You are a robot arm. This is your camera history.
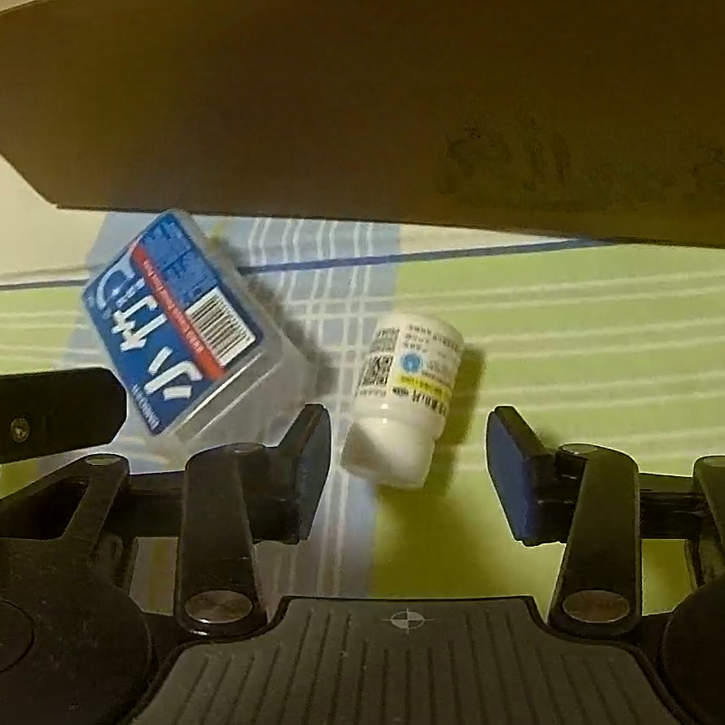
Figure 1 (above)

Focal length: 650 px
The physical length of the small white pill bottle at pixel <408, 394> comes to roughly 2.0 inches.
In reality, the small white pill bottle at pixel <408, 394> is 1.1 inches wide.
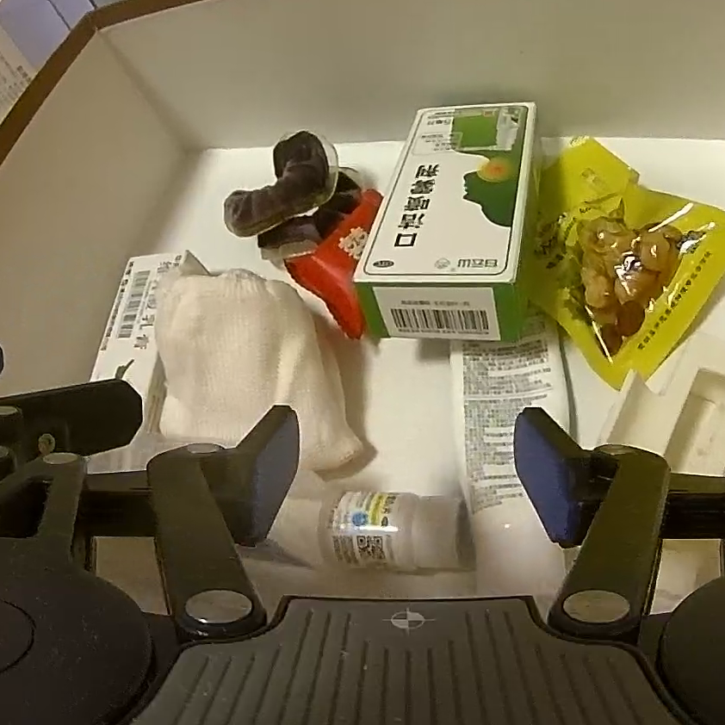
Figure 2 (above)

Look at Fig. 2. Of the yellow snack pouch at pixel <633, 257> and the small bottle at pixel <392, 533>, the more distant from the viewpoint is the yellow snack pouch.
